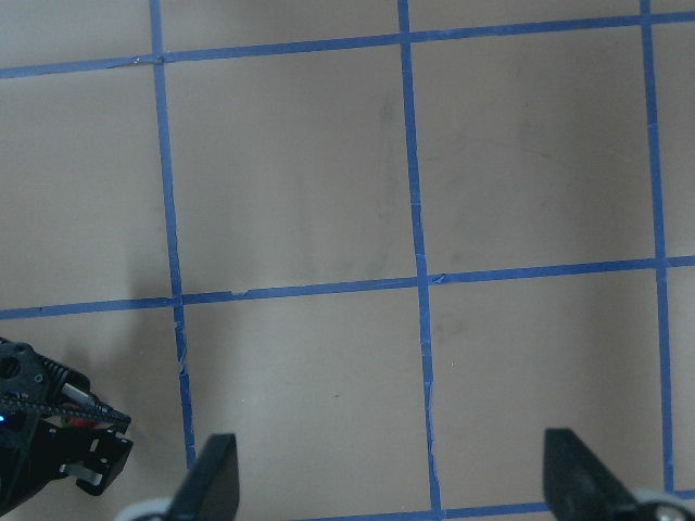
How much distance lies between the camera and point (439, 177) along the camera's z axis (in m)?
0.49

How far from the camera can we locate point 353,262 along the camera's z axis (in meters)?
0.49

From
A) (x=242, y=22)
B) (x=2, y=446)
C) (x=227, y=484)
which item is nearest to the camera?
(x=227, y=484)

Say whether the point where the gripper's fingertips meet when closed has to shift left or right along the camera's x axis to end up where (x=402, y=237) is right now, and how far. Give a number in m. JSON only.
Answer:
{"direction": "right", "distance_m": 0.040}

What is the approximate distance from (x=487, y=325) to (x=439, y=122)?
0.20m

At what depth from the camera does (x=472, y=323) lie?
0.50 m

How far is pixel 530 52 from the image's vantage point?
486 mm

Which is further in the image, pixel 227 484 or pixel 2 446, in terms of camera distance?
pixel 2 446

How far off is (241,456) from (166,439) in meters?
0.08

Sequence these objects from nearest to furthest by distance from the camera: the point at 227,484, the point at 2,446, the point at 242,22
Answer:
the point at 227,484 < the point at 2,446 < the point at 242,22

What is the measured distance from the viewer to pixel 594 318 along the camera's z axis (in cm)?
49.6

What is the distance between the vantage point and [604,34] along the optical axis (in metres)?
0.48

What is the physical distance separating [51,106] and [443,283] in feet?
1.38

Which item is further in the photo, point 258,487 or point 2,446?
point 258,487

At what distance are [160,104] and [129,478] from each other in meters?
0.37

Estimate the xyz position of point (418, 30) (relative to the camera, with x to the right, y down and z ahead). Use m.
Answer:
(0.067, -0.223, 0.486)

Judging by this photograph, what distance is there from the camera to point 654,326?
0.49 meters

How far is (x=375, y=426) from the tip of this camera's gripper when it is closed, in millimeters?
357

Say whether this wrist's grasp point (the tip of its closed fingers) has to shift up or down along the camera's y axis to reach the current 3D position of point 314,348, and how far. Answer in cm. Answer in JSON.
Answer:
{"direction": "down", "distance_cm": 2.8}

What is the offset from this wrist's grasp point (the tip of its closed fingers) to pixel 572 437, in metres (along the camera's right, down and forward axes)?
(0.049, -0.010, -0.023)

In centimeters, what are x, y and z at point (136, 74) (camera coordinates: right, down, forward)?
(-20.7, -18.3, 48.9)

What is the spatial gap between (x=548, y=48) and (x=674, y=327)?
11.79 inches

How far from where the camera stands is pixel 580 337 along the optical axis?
19.55 inches

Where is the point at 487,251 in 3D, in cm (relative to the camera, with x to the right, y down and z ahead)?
(13.5, -1.1, 49.4)

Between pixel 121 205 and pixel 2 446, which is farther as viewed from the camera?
pixel 121 205

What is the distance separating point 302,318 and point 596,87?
14.32 inches

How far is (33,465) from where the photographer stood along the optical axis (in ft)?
1.12
